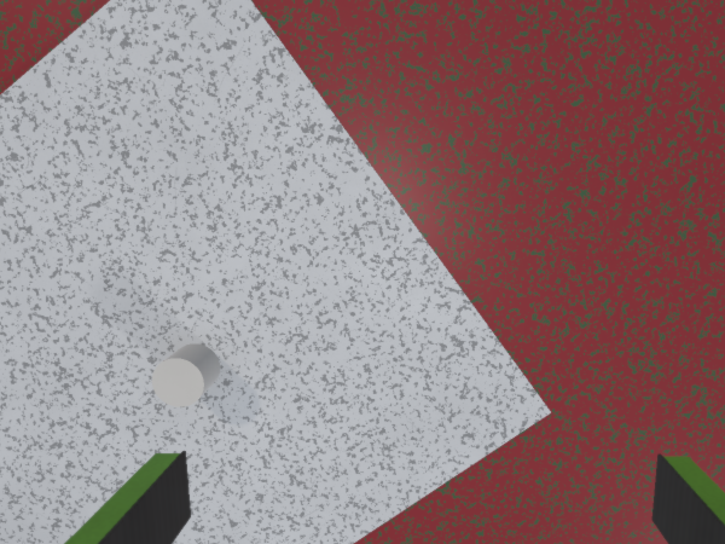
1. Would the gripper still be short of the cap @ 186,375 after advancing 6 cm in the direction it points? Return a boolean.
true
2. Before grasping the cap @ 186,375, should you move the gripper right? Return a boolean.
false
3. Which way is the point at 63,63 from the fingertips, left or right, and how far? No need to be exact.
left by 7 in
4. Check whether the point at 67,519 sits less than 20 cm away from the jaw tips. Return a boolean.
false
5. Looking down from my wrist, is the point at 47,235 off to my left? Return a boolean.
true
